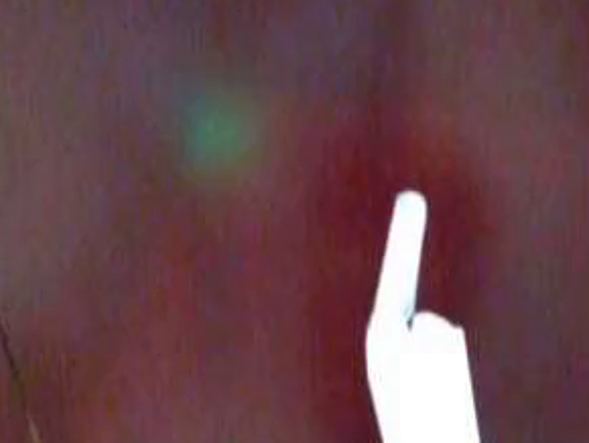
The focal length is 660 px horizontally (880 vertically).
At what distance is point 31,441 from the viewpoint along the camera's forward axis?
641 millimetres

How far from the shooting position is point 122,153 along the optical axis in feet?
1.596

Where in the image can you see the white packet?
(419, 383)

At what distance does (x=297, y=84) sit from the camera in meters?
0.444

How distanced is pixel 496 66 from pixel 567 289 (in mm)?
150

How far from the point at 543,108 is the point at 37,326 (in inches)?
16.33

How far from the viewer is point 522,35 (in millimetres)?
406

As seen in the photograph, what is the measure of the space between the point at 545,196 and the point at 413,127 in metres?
0.101

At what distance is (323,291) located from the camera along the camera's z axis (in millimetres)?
514

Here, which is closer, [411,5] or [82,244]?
[411,5]

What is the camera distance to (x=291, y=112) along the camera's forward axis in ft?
1.488

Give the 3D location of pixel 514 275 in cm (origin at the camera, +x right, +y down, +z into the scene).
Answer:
(16.5, 3.0, 48.3)

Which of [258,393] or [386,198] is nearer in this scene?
[386,198]

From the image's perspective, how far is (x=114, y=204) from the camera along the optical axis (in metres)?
0.506

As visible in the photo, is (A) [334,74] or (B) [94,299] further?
(B) [94,299]

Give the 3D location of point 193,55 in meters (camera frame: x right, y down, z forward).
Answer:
(-0.062, -0.078, 0.448)

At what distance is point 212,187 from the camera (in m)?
0.488

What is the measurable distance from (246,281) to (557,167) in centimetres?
23.8
